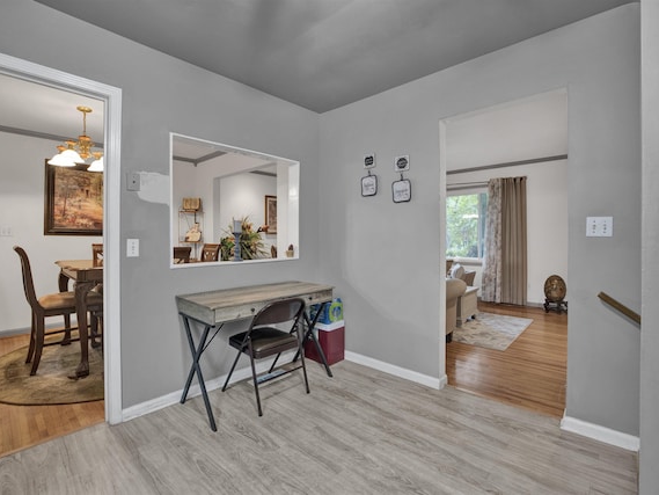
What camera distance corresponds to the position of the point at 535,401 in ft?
8.17

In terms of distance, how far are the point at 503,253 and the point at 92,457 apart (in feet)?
20.9

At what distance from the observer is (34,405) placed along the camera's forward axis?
7.86 feet

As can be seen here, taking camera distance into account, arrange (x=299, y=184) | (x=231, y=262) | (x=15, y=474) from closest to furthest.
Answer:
(x=15, y=474) → (x=231, y=262) → (x=299, y=184)

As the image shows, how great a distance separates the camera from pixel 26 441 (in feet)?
6.54

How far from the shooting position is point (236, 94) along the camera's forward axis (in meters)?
2.78

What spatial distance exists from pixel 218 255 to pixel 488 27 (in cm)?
335

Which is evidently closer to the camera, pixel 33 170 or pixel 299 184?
pixel 299 184

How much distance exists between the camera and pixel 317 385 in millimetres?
2734

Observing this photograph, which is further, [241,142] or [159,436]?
[241,142]

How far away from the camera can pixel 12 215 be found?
389 cm

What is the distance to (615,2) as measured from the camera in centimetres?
187

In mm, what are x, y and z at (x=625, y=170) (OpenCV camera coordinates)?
(1677, -433, 1926)

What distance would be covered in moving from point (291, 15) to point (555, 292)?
563 cm

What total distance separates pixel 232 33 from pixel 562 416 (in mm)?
3291

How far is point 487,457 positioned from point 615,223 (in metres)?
1.52

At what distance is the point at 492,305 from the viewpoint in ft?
20.1

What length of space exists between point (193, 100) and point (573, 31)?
2550 millimetres

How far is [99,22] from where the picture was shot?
6.58 ft

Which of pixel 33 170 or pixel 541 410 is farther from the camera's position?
pixel 33 170

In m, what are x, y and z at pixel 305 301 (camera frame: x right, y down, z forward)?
(-0.19, 0.41, 2.54)

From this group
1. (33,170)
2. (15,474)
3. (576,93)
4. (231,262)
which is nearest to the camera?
(15,474)

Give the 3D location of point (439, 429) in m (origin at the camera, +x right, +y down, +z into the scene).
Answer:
(0.69, 1.14, 2.13)
